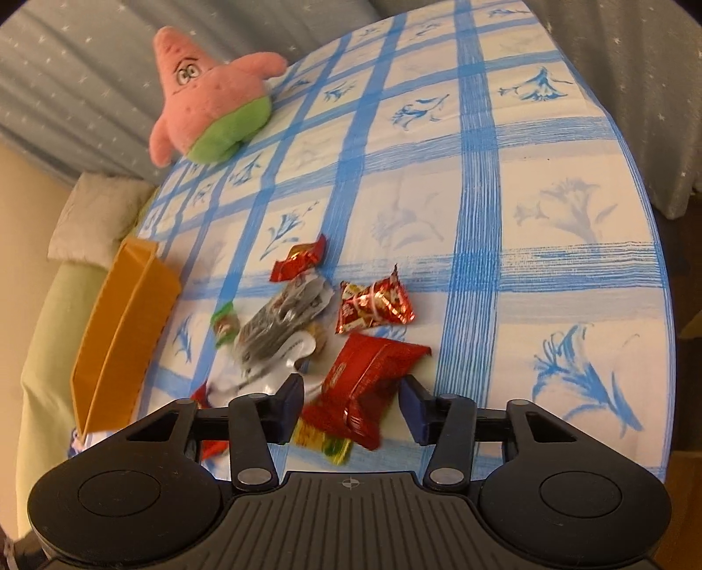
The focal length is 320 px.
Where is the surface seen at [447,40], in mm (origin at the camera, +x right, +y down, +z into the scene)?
(119, -324, 293)

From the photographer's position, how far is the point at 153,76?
2.082ft

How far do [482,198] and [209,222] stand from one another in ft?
1.15

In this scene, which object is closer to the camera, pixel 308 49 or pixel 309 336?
pixel 309 336

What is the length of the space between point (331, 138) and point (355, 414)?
0.926ft

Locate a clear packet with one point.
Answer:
(281, 324)

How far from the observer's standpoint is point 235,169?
42.8 cm

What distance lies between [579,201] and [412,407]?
0.506ft

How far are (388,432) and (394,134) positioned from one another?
0.24m

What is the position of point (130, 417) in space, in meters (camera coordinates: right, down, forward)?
(-0.292, 0.151, 0.345)

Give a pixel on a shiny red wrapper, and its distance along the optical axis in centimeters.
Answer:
(373, 307), 19.2 centimeters

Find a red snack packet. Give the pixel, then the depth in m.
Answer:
[368,386], 0.159 m

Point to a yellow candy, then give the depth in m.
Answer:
[324,443], 0.176 m

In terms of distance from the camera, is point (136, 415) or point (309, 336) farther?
point (136, 415)

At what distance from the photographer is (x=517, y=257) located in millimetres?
165

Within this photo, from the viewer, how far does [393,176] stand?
9.64 inches

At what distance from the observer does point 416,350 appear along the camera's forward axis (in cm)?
17.2

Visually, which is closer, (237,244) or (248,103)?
(237,244)

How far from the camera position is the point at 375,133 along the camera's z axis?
279 millimetres

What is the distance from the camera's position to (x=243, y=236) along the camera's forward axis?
0.34 metres

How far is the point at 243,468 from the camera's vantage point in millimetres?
59
